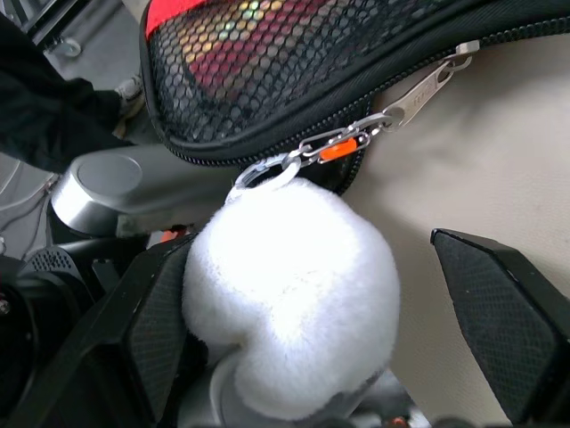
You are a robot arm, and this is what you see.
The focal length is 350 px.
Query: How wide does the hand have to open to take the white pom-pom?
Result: 0.045 m.
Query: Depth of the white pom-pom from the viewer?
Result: 0.077 m.
